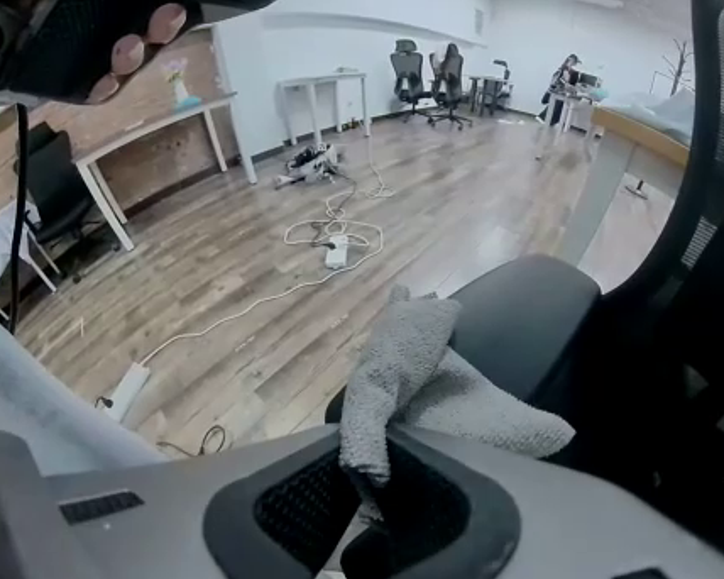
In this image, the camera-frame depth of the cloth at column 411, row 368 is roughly 11 centimetres.
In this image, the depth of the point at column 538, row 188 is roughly 171 centimetres.
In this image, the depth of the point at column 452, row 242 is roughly 125 centimetres.
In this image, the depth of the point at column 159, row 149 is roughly 187 centimetres.
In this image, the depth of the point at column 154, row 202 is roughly 204 centimetres.
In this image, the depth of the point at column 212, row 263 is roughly 128 centimetres.
